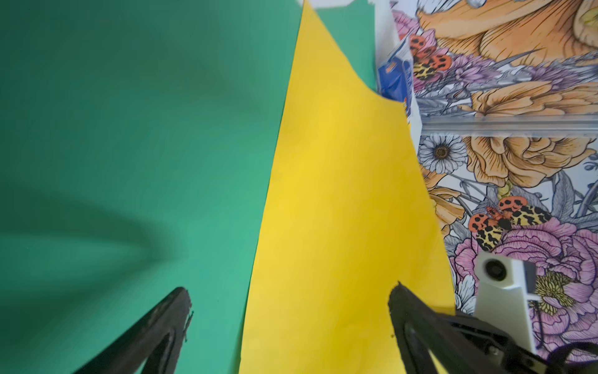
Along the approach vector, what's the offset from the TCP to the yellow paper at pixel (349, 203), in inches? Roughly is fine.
approx. 6in
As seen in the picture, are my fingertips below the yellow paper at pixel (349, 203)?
yes
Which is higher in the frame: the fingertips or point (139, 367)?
the fingertips
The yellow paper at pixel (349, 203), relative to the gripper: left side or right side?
right
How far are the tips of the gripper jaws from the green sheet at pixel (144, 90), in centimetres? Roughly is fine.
approx. 11cm
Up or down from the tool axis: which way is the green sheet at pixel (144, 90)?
up
